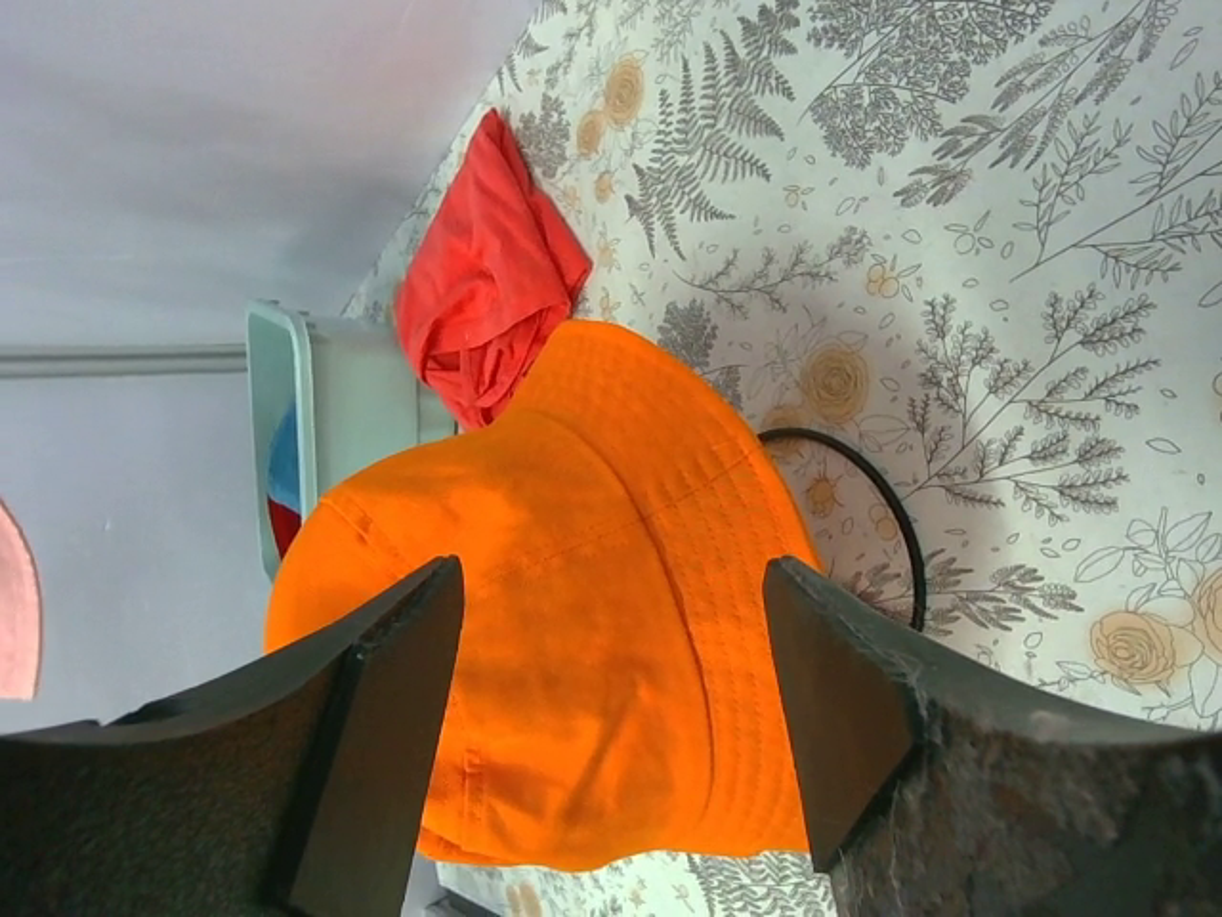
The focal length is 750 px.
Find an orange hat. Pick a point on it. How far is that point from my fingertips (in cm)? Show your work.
Where the fingertips would meet: pixel (614, 560), depth ≈ 14.9 cm
Orange hat: pixel (617, 516), depth ≈ 24.6 cm
Forward = object depth − fingertip depth = 24.6 − 14.9 = 9.7 cm
Right of the fingertips ≈ 0.1 cm
Down from the fingertips ≈ -0.2 cm
Distance = √(forward² + right² + down²) = √(9.7² + 0.1² + (-0.2)²) = 9.7 cm
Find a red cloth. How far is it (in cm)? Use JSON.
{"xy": [499, 272], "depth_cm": 52.5}
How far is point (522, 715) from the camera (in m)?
0.226
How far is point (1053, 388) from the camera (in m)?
0.276
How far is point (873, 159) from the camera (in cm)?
32.5
